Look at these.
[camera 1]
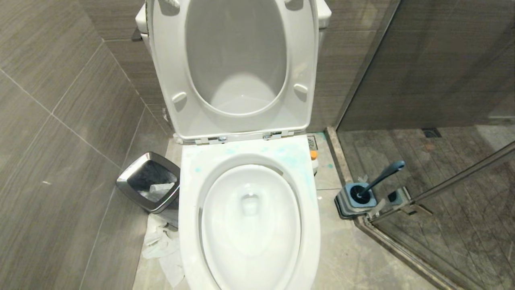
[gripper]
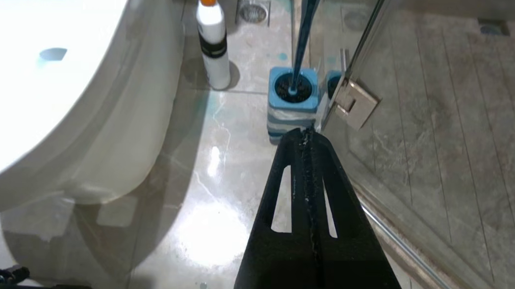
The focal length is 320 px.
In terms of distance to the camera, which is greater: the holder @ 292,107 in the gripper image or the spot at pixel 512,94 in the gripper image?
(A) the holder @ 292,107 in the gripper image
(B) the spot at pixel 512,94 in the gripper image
(A)
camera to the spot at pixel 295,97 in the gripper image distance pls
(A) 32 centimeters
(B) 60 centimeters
(B)
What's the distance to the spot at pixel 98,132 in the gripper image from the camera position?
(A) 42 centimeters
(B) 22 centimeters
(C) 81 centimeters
(A)
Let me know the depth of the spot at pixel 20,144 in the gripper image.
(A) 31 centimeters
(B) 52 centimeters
(A)
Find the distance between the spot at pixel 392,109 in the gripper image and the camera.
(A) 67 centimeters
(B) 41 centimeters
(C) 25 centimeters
(B)
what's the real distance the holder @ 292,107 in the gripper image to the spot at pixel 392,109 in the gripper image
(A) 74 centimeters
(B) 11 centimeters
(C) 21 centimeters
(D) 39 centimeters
(C)
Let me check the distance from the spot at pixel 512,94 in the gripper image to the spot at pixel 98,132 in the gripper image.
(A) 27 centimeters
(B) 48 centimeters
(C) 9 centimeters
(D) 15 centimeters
(B)
